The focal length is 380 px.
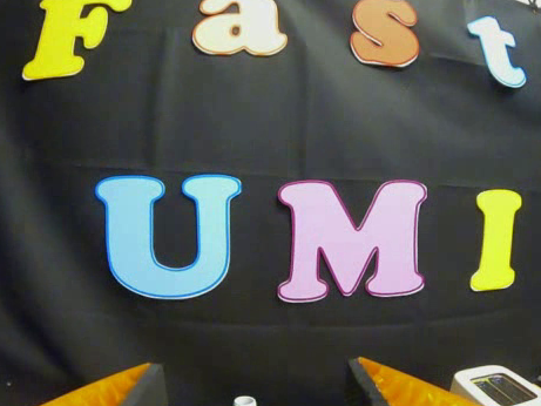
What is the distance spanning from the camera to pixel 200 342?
80.1cm

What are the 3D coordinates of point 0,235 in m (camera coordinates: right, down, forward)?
(-0.676, 0.098, 0.767)

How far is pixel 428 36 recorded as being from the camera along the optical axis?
0.894 meters

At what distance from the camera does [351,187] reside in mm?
850

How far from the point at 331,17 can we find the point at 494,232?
76.6 cm

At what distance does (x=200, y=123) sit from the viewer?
83.7 cm

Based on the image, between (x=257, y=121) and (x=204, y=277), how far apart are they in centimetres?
41.9

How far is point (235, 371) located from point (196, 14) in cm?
101.5

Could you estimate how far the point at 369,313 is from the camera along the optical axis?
2.694 ft

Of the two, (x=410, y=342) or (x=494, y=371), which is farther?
(x=410, y=342)

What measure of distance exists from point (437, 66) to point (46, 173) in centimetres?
106.1

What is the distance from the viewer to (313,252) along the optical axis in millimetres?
828

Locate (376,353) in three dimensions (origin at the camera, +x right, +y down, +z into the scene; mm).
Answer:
(257, 411, 813)

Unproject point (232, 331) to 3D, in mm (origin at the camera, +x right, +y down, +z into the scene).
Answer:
(-83, 333, 808)

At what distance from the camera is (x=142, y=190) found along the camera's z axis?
81.0 centimetres

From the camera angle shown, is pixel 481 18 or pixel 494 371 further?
pixel 481 18

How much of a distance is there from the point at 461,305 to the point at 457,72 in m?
0.698

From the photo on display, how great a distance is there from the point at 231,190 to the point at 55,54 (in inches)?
25.80

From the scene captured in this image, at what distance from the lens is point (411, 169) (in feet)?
2.814

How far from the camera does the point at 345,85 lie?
0.861m
